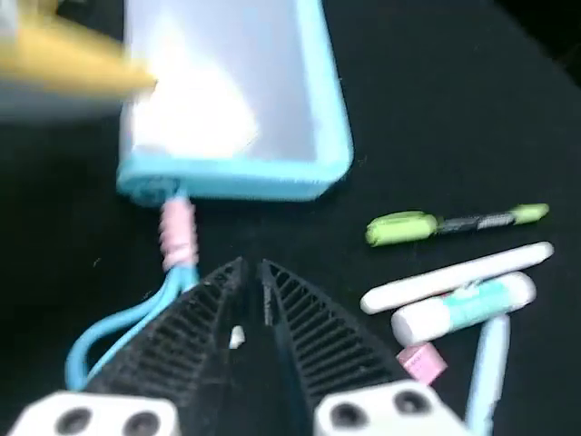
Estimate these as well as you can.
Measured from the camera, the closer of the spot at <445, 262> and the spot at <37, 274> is the spot at <37, 274>.
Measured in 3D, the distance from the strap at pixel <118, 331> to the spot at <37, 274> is 45 millimeters.
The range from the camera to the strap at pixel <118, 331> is 186 millimeters.
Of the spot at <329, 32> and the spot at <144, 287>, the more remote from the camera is the spot at <329, 32>.
